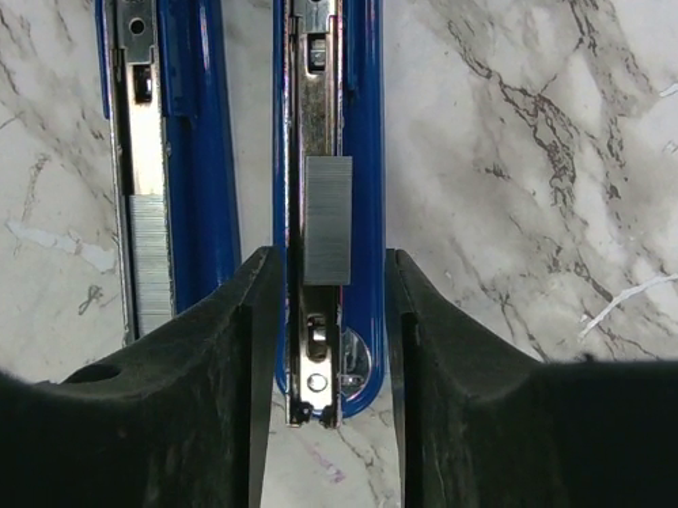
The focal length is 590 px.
Prompt: lateral offset of the blue stapler at (159, 4) from the gripper fingers? Answer in cm. Digits only. Positive means left.
Response: 4.8

Prompt: Along the gripper's pointing direction, would the blue stapler at (159, 4) lie beyond a 10cm advance? (Y/N)
Response: N

